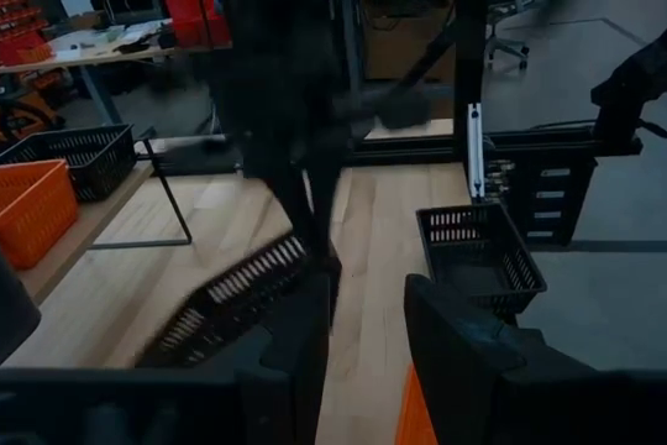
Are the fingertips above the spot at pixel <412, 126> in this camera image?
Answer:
no
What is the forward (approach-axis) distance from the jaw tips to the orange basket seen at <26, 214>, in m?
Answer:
0.26
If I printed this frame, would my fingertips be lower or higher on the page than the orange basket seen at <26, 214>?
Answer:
lower
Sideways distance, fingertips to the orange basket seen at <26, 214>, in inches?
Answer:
left 12
